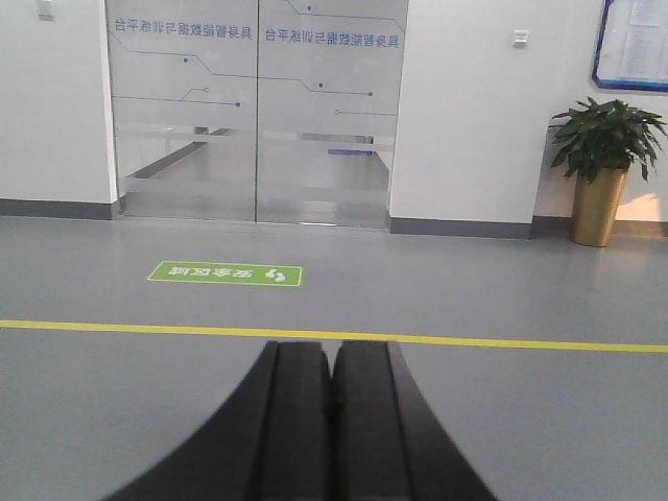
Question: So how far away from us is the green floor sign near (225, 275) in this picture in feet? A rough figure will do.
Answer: 9

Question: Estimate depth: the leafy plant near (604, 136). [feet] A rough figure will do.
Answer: 10

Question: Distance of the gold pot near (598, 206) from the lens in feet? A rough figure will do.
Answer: 11

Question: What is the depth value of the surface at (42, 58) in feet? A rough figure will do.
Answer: 10

